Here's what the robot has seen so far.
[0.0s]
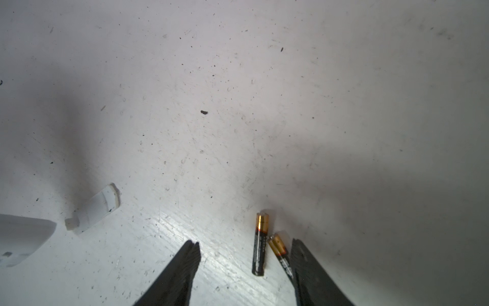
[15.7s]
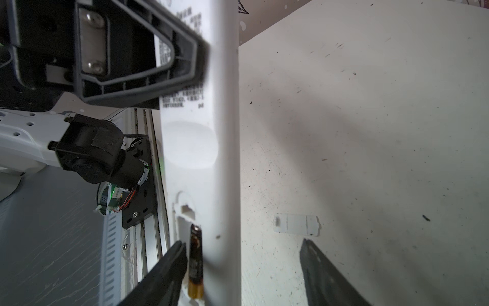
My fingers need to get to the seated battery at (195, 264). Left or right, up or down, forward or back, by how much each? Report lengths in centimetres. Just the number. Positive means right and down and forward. -2.5, 0.4, -0.5
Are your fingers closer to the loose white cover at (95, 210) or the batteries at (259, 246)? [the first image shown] batteries
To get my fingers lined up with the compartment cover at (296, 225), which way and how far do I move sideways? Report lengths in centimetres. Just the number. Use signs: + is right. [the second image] 7.6
